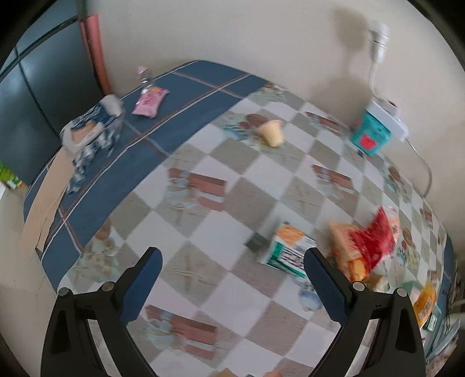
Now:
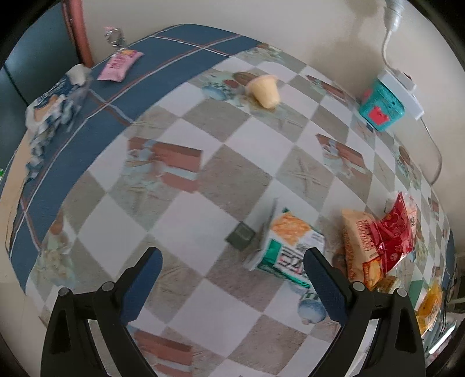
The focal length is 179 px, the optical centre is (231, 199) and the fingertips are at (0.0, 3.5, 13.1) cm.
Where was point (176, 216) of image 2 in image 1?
[208, 228]
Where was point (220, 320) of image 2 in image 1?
[240, 304]
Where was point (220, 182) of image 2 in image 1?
[240, 204]
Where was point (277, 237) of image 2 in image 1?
[280, 240]
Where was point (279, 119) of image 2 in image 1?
[282, 155]
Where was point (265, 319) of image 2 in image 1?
[274, 305]
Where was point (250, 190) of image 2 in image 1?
[261, 209]
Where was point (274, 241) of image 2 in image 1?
[278, 243]
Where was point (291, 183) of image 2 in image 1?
[291, 204]
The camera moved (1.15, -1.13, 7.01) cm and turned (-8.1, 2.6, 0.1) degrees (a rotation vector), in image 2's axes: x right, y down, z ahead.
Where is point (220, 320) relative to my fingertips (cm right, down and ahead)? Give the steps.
Match in image 1: (240, 304)
Lens distortion: too large to triangulate
Depth by eye ~ 13.6 cm
Right of the camera ~ -1.0 cm
Down from the camera ~ 11.1 cm
From the fingertips = (right, down, depth) - fingertips = (-1.0, 11.1, 13.6) - (0.0, 3.5, 13.1) = (-1.0, 7.6, 0.5) cm
Would the fingertips close on that exact spot? no
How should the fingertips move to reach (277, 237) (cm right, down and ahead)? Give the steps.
Match in image 1: (280, 240)
Lens distortion: small
Without the rotation = (280, 240) rotated by (8.1, -2.6, -0.1) degrees = (270, 214)
Disparity in y = 214 - 237 = -23 px
Pixels from centre = 214 - 199 = 15 px
Depth = (focal length * move down - pixels from centre * move ahead) / disparity = (179 * (-1.13) - 15 * 7.01) / (-23) = (-202.27 - 105.15) / (-23) = -307.42 / (-23) = 13.4 cm
Right of the camera = (x - centre x) * depth / focal length = (277 - 231) * 13.4 / 179 = 3.4 cm
Down from the camera = (y - centre y) * depth / focal length = (237 - 199) * 13.4 / 179 = 2.8 cm
From the fingertips = (right, down, depth) - fingertips = (3.4, 2.8, 13.4) - (0.0, 3.5, 13.1) = (3.4, -0.7, 0.3) cm
Would the fingertips close on that exact spot? maybe
